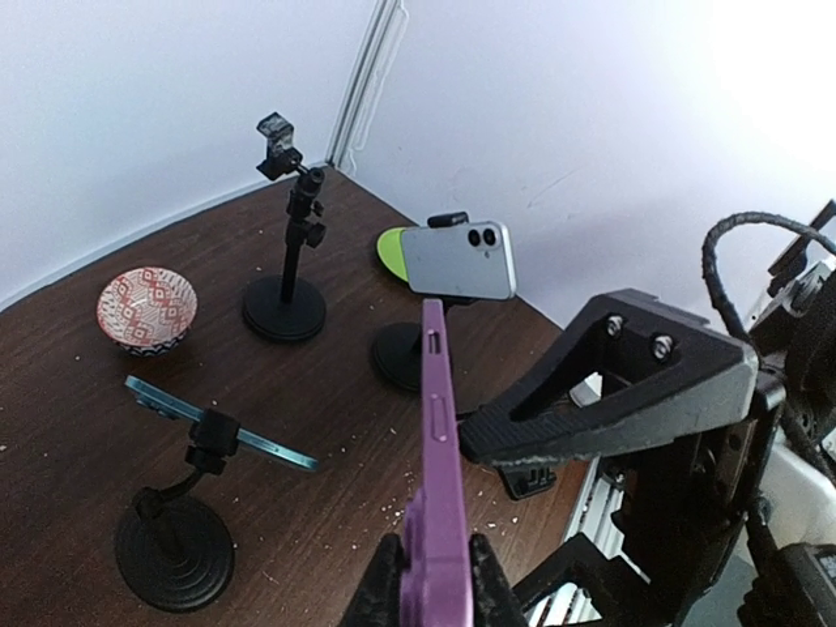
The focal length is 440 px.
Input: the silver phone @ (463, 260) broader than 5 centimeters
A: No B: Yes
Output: B
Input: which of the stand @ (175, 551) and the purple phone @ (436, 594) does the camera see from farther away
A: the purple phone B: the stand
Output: B
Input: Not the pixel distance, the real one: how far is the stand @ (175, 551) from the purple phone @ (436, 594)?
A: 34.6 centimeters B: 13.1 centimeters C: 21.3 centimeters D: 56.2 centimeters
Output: A
